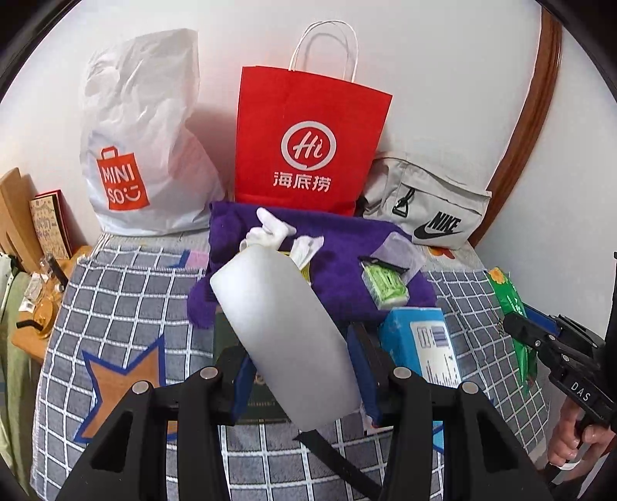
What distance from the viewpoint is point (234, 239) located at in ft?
1.16

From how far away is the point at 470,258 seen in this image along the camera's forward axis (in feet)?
1.71

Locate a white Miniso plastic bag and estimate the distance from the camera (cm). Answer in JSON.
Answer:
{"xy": [142, 153], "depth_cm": 21.8}

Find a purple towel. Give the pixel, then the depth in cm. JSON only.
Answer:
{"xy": [339, 269], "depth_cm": 38.0}

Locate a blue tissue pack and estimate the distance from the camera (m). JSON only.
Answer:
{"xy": [424, 339], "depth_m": 0.255}

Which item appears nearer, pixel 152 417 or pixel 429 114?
pixel 152 417

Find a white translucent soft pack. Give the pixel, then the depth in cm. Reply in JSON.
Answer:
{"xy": [285, 339], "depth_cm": 9.1}

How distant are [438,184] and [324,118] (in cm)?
26.9

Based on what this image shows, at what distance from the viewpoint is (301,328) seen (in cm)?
9.6

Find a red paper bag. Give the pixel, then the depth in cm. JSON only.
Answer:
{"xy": [308, 142], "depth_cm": 32.8}

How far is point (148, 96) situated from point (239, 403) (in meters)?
0.31

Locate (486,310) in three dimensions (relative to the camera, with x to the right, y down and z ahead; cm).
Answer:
(39.2, 9.1, 39.7)

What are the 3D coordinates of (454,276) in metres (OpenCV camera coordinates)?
(0.326, 0.018, 0.445)

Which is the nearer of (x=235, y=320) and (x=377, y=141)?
(x=235, y=320)

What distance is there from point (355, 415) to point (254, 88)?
1.453 feet

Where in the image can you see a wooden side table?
(30, 345)

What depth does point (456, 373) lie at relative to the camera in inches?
9.07

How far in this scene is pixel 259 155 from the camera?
33.8 centimetres

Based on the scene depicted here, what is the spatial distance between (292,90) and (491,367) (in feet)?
1.82

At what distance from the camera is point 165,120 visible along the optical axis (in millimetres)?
209

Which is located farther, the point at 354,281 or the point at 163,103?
the point at 354,281

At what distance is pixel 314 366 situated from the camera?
0.09 meters

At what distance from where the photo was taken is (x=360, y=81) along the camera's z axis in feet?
1.13
